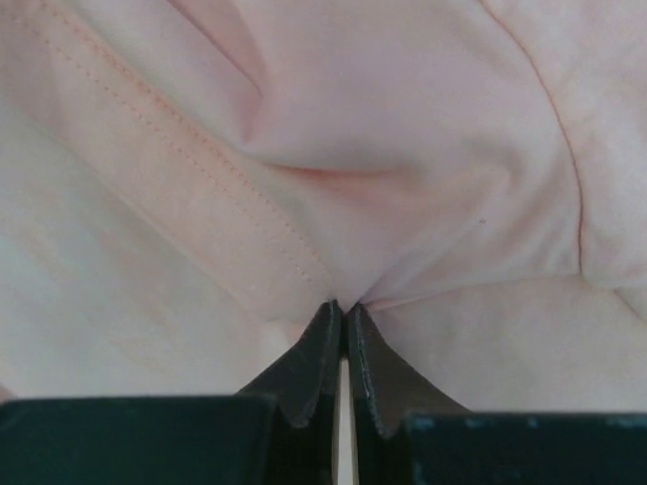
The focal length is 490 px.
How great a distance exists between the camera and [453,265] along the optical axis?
13.5 centimetres

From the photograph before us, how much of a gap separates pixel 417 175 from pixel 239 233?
0.057m

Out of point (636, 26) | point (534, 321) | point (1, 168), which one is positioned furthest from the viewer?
point (1, 168)

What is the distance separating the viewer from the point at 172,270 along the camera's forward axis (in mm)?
166

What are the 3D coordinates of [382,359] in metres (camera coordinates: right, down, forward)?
(0.012, 0.023, 0.096)

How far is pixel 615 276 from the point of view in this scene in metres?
0.127

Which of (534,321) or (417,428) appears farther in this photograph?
(534,321)

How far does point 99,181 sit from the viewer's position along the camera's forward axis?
162mm

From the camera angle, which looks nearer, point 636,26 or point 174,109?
point 636,26

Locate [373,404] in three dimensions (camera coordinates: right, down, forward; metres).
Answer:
(0.008, 0.024, 0.073)

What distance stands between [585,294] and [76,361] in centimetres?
18.0

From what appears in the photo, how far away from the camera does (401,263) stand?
0.443ft

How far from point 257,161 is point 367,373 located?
0.240 feet

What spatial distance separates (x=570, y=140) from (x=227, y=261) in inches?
4.10

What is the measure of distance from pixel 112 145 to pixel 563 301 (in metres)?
0.144

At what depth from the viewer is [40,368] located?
0.642ft

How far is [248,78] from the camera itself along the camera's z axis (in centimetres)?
13.9

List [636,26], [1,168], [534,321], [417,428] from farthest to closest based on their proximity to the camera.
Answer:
[1,168]
[534,321]
[636,26]
[417,428]

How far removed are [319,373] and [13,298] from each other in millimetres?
152

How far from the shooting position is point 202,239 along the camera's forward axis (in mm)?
156

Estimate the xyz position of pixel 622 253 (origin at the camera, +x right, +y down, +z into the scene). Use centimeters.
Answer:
(7.9, 0.3, 12.5)

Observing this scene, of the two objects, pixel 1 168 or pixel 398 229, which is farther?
pixel 1 168

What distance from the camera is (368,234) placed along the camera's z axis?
0.136 meters
